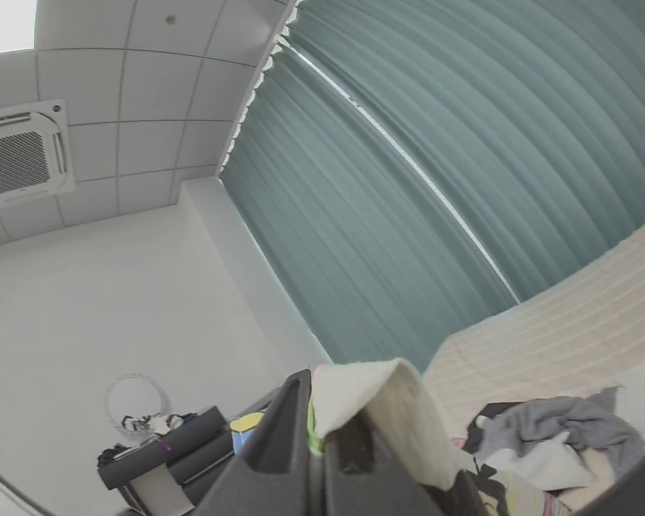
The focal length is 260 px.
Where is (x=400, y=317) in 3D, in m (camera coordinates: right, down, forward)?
(0.554, 0.425, 1.792)

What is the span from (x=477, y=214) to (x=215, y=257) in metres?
2.22

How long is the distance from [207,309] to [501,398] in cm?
241.5

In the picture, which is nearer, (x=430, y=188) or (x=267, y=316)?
(x=430, y=188)

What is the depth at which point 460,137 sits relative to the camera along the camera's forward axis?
1.21m

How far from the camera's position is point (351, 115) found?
5.121 ft

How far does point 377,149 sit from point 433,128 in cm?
37.1

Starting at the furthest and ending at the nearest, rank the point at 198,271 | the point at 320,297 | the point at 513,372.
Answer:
the point at 198,271 → the point at 320,297 → the point at 513,372

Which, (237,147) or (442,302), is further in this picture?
(237,147)

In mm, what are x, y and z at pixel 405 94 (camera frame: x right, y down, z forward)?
(495, -940, 1303)

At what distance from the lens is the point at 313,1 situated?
1408 mm

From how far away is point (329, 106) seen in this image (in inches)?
64.80

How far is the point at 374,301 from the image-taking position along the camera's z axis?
1.90 meters

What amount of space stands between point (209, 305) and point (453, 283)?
214.0cm

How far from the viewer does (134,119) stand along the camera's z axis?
159.3 centimetres

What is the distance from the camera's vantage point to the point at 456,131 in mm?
1206

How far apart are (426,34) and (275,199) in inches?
68.48

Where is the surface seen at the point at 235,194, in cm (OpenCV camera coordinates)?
(-95.9, -69.8, 270.6)

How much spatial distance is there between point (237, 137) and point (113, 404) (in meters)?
2.69

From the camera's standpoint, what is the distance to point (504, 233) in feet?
3.98

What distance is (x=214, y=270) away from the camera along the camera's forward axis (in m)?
2.46

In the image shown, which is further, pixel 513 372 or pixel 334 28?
pixel 334 28

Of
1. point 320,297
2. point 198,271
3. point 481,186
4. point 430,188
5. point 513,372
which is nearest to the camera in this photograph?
point 513,372
